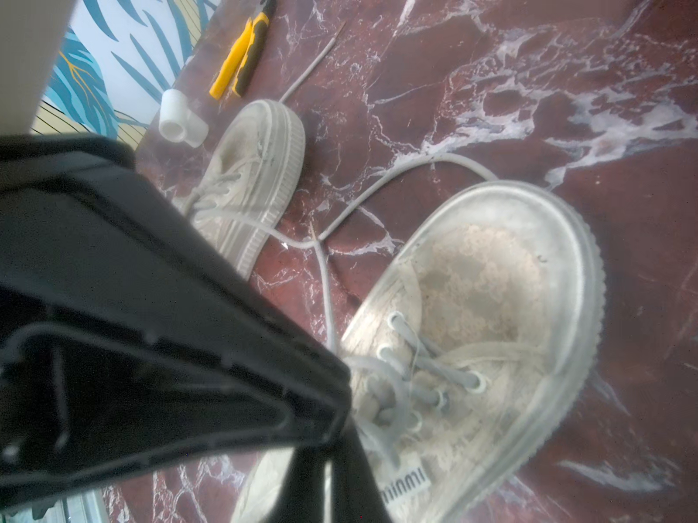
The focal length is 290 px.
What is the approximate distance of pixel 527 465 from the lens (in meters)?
0.150

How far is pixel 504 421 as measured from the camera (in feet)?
0.405

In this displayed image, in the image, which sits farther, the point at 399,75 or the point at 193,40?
the point at 193,40

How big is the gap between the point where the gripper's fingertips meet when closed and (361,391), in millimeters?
46

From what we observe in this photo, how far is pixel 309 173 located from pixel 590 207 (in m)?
0.209

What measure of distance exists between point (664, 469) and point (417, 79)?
0.869 feet

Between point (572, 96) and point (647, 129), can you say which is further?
point (572, 96)

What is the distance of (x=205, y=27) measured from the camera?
1.798 ft

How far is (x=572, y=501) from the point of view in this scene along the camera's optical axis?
140 millimetres

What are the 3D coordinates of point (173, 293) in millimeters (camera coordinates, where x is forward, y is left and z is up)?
(55, 34, -6)

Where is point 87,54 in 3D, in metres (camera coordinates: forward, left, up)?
(0.474, 0.460, 0.340)

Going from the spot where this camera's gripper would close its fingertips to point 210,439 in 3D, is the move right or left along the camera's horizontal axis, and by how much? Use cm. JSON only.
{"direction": "left", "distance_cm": 2.5}

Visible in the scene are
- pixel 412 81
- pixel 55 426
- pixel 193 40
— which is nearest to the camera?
pixel 55 426

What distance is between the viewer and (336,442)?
78mm

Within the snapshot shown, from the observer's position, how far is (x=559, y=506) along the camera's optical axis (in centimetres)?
14.1

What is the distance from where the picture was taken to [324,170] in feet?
0.900

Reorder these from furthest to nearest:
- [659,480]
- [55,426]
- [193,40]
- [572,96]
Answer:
[193,40]
[572,96]
[659,480]
[55,426]

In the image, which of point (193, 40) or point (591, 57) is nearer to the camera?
point (591, 57)

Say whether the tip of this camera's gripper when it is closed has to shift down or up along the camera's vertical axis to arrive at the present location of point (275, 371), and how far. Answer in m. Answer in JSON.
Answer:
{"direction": "up", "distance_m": 0.027}

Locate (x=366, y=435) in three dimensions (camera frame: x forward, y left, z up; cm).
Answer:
(11.7, -0.6, -6.3)

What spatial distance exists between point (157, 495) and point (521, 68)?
1.415 ft

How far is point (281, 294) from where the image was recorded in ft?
0.831

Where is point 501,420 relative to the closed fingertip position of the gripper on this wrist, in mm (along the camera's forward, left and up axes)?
(28, -68, -10)

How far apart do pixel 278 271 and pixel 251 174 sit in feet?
0.271

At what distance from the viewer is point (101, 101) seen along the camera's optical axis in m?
0.509

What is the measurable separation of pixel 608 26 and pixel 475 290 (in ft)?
0.615
